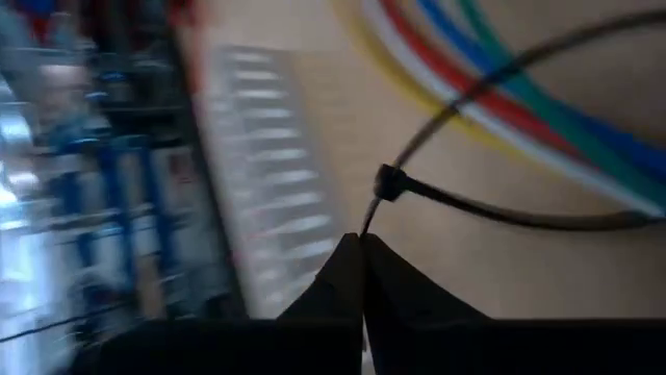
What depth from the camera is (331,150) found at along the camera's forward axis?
195 millimetres

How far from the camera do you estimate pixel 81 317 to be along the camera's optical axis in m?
2.028

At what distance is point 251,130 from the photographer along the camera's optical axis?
0.198 m

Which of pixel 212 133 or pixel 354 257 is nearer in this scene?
pixel 354 257

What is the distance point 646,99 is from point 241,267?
0.378 metres

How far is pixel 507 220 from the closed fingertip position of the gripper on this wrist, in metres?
0.047

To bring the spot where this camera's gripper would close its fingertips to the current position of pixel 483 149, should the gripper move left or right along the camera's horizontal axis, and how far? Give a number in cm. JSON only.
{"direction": "right", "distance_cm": 4.0}

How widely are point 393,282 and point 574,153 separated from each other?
2.49 inches

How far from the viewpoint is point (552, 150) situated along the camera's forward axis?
3.77 inches

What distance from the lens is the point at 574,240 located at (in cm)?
9.3

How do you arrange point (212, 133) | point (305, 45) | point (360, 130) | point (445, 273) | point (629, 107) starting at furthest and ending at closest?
point (212, 133)
point (305, 45)
point (360, 130)
point (445, 273)
point (629, 107)

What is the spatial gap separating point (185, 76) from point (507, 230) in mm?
476

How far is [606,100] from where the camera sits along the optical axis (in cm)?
8.3

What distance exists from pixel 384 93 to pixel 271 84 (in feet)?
0.323

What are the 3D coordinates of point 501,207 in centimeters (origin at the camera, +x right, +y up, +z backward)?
(5.5, -0.6, -11.1)

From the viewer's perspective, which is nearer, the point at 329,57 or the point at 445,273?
the point at 445,273

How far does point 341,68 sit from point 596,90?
116 mm

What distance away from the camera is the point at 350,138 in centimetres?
17.7

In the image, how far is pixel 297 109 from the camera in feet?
0.724

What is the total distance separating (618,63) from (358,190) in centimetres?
11.6

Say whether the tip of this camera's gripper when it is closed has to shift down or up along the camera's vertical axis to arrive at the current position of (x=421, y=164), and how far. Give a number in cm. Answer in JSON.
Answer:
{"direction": "up", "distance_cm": 3.0}

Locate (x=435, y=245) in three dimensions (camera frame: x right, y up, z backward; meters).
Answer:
(0.041, -0.022, -0.138)

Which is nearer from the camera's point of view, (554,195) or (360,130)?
(554,195)

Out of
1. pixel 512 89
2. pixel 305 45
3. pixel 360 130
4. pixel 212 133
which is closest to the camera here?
pixel 512 89

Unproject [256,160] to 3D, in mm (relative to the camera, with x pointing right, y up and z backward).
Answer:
(-44, 17, -190)

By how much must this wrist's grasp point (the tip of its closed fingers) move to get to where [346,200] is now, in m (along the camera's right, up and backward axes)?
(-0.004, 0.013, -0.080)

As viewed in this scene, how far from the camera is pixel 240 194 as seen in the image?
35.4 cm
